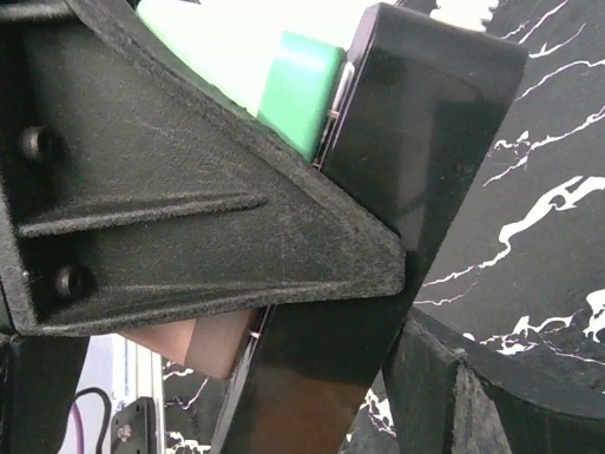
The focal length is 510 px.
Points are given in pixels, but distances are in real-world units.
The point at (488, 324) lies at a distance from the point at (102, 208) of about 21.0 cm.
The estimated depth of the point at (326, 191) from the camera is 10.2 cm.
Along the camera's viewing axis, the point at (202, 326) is 12.5 cm out.
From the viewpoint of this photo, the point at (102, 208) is 9.8 cm away.
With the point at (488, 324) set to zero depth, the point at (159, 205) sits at -15.7 cm.
